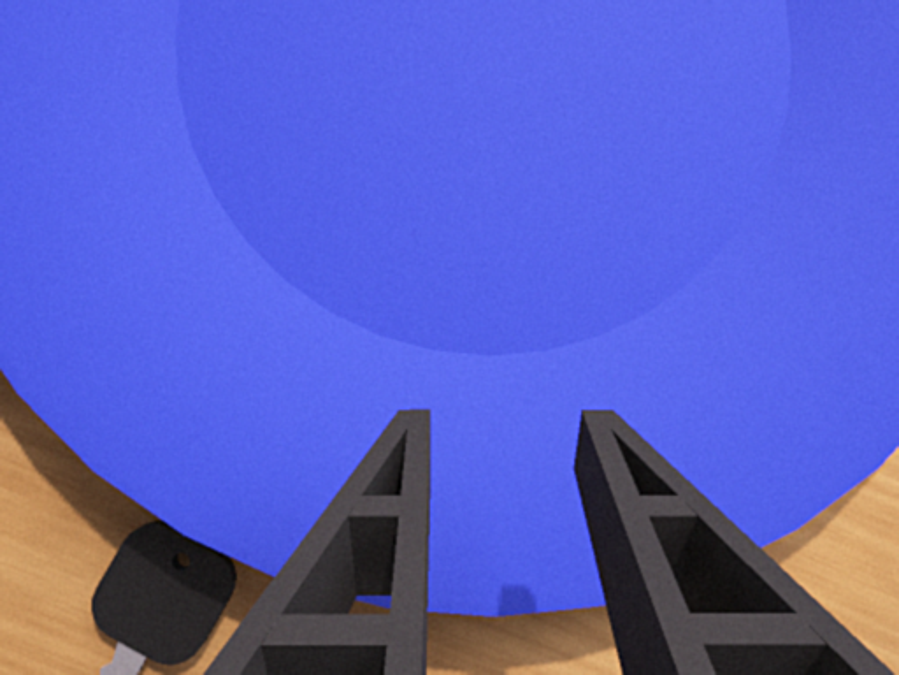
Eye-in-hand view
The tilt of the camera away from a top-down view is 4 degrees.
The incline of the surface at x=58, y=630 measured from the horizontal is 0 degrees.
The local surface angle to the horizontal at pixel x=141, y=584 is 0 degrees.
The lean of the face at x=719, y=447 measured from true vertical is 77 degrees.
